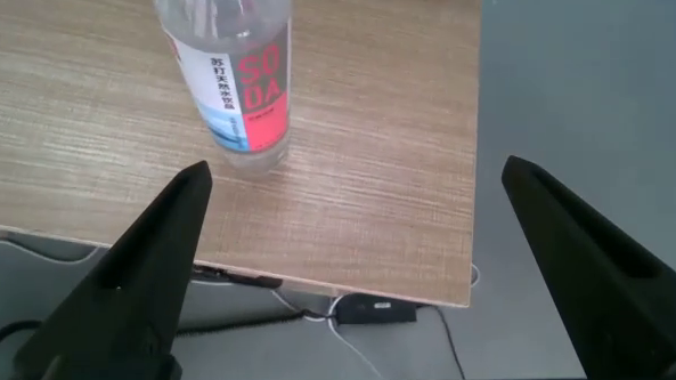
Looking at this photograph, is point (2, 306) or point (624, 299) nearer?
point (624, 299)

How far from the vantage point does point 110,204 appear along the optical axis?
27.6cm

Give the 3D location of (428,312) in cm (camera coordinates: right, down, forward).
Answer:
(24.3, 32.9, 101.1)

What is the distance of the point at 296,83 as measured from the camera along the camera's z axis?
1.064 ft

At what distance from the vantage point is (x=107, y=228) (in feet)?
0.89

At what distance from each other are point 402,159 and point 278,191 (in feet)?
0.36

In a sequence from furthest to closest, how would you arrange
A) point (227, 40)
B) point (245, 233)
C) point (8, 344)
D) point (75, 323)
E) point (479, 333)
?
1. point (479, 333)
2. point (8, 344)
3. point (245, 233)
4. point (227, 40)
5. point (75, 323)

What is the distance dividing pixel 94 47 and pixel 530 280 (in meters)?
1.13

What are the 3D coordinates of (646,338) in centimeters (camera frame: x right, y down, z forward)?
(5.6, 2.7, 6.8)

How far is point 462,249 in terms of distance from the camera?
0.993ft

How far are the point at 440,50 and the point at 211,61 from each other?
255 mm

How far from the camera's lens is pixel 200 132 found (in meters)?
0.30

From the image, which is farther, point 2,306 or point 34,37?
point 2,306

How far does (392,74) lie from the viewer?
1.124ft

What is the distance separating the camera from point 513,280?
1.06m

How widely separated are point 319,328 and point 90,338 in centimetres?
95.7

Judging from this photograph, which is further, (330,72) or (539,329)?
(539,329)

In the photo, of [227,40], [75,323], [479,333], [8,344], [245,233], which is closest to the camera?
[75,323]

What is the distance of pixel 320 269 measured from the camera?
0.29m

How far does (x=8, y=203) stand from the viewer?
0.27 metres

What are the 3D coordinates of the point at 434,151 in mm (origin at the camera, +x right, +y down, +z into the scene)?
(84, -34, 327)

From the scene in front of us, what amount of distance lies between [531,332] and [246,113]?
1093 millimetres

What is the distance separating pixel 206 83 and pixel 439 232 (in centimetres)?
21.1
